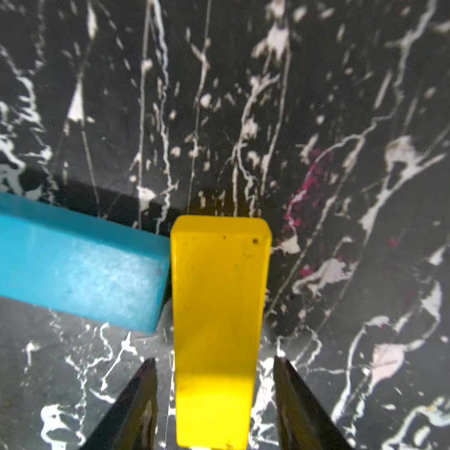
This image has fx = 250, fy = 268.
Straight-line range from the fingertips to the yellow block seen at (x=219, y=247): 5.0 cm.
